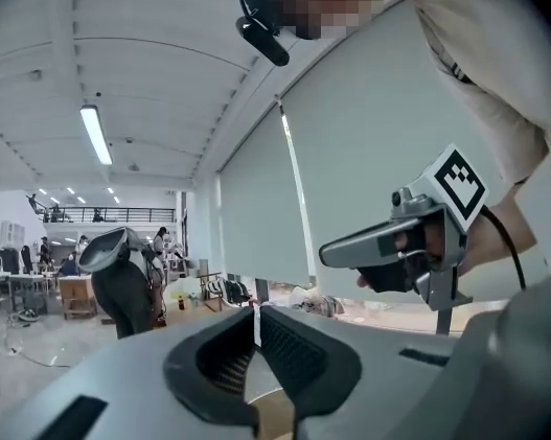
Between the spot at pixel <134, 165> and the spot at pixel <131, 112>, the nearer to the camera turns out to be the spot at pixel <131, 112>.
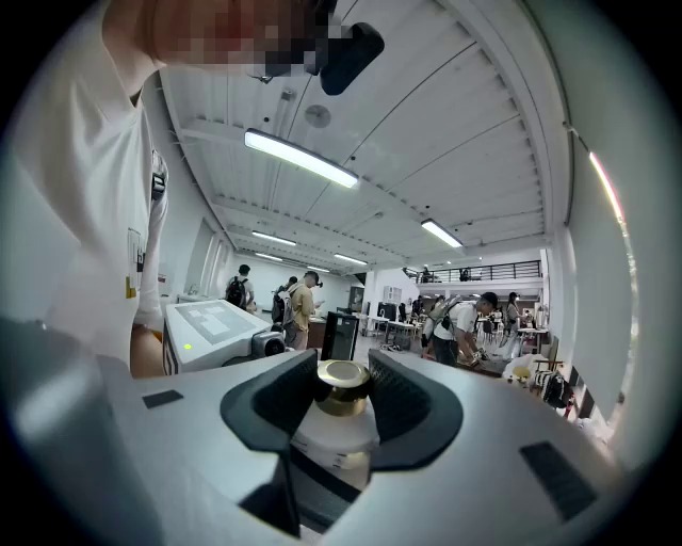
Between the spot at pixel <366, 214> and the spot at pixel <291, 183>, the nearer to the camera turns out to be the spot at pixel <291, 183>.
